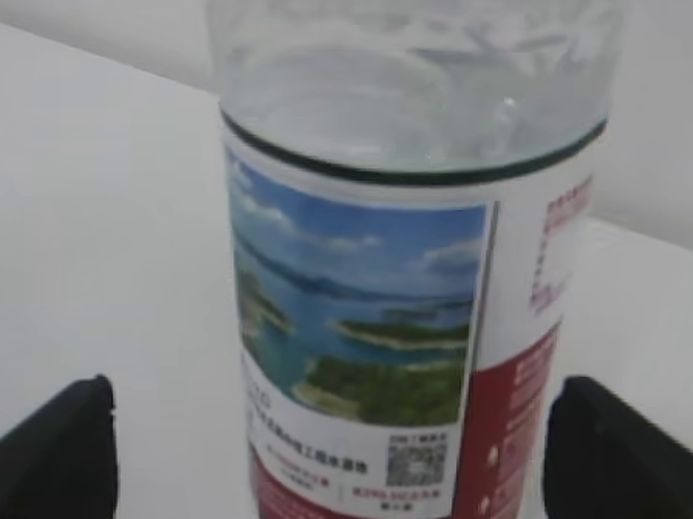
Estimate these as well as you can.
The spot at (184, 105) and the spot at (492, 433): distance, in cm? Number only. 34
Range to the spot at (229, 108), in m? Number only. 0.12
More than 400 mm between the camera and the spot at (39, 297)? no
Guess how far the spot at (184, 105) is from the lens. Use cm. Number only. 43
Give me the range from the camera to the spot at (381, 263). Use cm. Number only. 11
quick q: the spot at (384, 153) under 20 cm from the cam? yes
